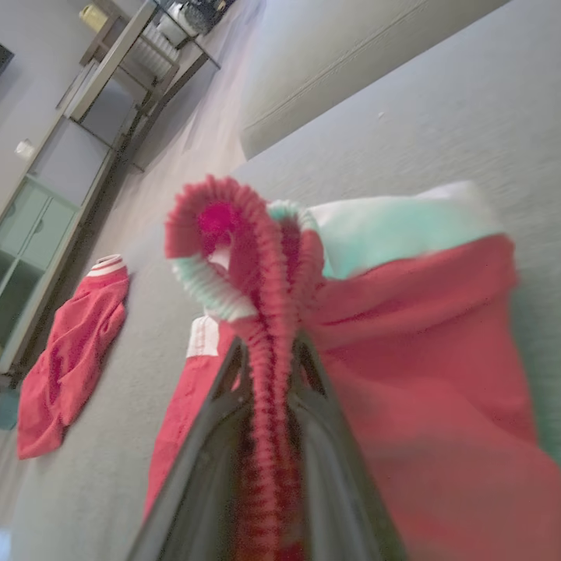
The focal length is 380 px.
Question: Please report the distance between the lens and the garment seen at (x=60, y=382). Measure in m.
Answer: Around 0.431 metres.

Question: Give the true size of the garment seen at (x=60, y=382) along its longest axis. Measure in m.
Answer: Around 0.263 metres.

